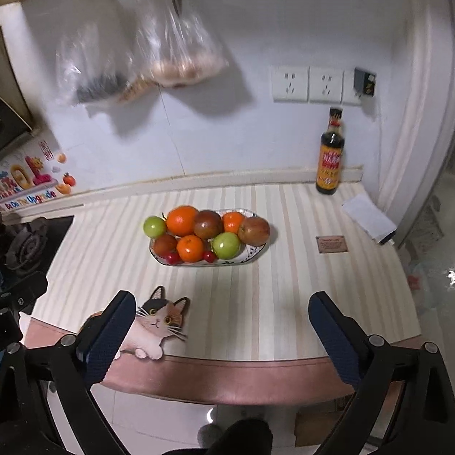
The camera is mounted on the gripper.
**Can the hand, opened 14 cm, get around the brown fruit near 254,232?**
yes

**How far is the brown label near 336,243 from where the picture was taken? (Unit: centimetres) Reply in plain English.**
The brown label near 336,243 is at a depth of 46.6 cm.

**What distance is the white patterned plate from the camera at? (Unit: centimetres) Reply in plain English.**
The photo places the white patterned plate at a depth of 47.5 cm.

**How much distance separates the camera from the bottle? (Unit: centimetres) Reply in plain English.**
The z-distance from the camera to the bottle is 45.4 cm.

